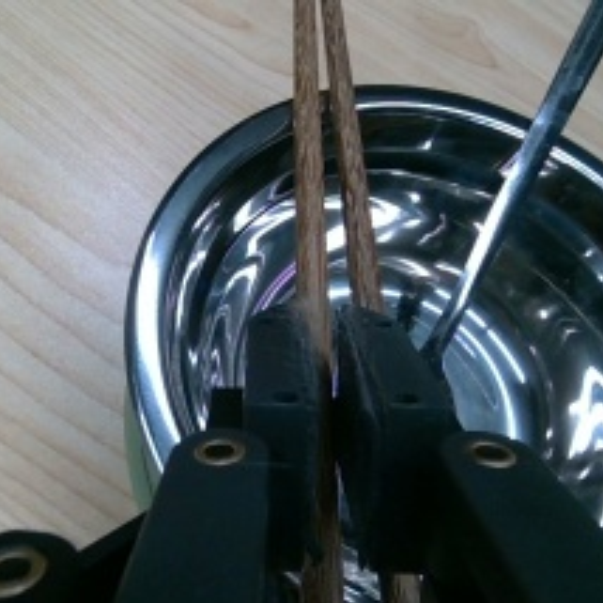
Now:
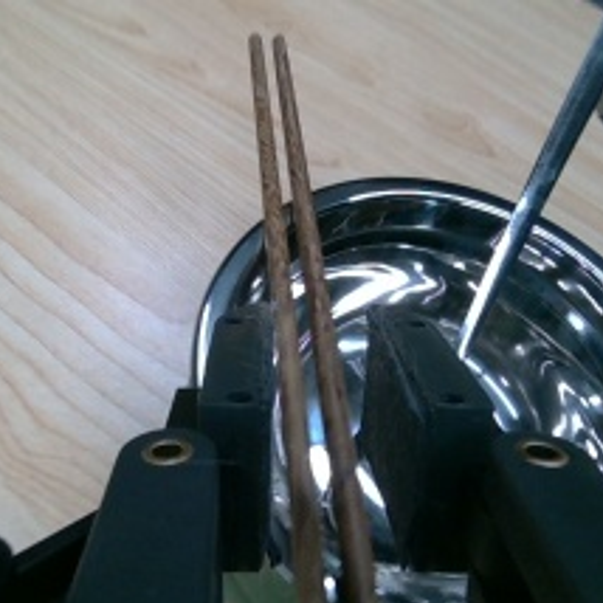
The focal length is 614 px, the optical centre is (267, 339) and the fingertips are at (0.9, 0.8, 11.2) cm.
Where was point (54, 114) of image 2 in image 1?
out of view
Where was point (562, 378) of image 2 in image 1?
[583, 346]
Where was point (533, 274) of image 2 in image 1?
[552, 210]
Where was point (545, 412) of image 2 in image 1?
[561, 385]
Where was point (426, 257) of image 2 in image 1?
[423, 187]
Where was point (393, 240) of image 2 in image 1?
[383, 166]
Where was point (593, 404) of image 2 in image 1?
out of view
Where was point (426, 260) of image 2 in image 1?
[423, 191]
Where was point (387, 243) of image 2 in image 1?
[376, 169]
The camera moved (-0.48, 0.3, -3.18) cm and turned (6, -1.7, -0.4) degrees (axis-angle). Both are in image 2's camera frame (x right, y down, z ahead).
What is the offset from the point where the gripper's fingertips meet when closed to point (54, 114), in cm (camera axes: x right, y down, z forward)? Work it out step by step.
Same point in image 1: out of view, so can't triangulate
Estimated depth ≈ 25.3 cm
Right of the camera = (x − centre x) × depth ÷ focal length = (54 − 267) × 25.3 ÷ 614 = -8.8 cm
Down from the camera = (y − centre y) × depth ÷ focal length = (114 − 339) × 25.3 ÷ 614 = -9.3 cm
Offset = (right, down, depth) − fingertips = (-8.8, -9.3, 25.3) − (0.9, 0.8, 11.2) = (-9.7, -10.1, 14.1) cm
Is that point where the fingertips would close? no
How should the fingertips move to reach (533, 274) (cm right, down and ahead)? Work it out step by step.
Same point in image 1: (552, 210)
Lens distortion: small
Without the rotation = (552, 210) rotated by (-6, 1.7, 0.4) degrees = (570, 277)
Parallax in x = 570 − 533 = 37 px
Pixels from centre = 570 − 267 = 303 px
Depth = (focal length × move right − pixels from centre × move ahead) ÷ parallax = (614 × (-0.48) − 303 × (-3.18)) ÷ 37 = (-294.72 − (-963.54)) ÷ 37 = 668.82 ÷ 37 = 18.1 cm
Right of the camera = (x − centre x) × depth ÷ focal length = (533 − 267) × 18.1 ÷ 614 = 7.8 cm
Down from the camera = (y − centre y) × depth ÷ focal length = (274 − 339) × 18.1 ÷ 614 = -1.9 cm
Offset = (right, down, depth) − fingertips = (7.8, -1.9, 18.1) − (0.9, 0.8, 11.2) = (6.9, -2.7, 6.9) cm
Is that point where the fingertips would close? no
